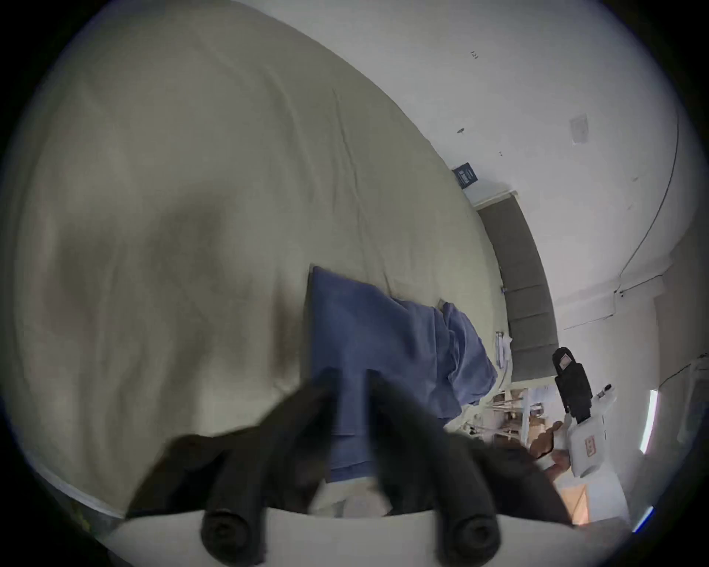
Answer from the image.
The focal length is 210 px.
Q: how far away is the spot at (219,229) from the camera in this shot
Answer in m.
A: Its depth is about 0.12 meters.
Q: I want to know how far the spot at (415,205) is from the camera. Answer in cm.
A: Looks like 36 centimeters.
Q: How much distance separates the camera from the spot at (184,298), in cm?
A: Maybe 9 centimeters.
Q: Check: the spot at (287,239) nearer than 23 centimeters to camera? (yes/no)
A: yes
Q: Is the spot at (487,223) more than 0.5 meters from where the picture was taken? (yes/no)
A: yes
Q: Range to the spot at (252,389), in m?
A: 0.11 meters from the camera.
